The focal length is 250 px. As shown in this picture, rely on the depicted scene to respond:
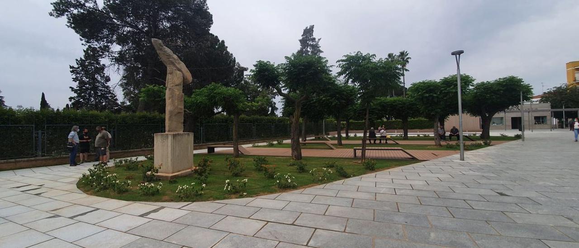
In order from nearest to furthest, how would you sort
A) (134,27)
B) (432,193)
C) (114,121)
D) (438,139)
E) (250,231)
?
(250,231) < (432,193) < (114,121) < (438,139) < (134,27)

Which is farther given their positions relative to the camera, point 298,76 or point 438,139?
point 438,139

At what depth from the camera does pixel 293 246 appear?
287 cm

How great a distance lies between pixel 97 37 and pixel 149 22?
4.59 meters

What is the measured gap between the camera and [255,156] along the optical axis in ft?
42.3

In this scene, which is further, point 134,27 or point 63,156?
point 134,27

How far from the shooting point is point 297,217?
151 inches

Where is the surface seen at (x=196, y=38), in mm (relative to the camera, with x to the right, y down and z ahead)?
(-9441, -8664, 25031)

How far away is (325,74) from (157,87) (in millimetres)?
8730

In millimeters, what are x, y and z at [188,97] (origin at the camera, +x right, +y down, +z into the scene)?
(-5578, -1442, 13727)

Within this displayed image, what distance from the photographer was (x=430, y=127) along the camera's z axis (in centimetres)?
4306

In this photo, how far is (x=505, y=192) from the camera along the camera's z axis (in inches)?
204

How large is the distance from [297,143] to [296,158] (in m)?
0.62

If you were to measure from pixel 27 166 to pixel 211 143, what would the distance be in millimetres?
10547

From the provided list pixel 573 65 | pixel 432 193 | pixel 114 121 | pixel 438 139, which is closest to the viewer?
pixel 432 193

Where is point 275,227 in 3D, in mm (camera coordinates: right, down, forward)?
(-192, 1448, 3455)

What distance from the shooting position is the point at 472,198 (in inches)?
188

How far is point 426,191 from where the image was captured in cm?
533

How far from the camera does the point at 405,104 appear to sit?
26.0m

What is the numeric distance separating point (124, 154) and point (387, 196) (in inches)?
546

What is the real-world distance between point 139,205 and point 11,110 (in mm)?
10568

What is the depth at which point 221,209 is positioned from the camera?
169 inches

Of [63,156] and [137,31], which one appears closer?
[63,156]
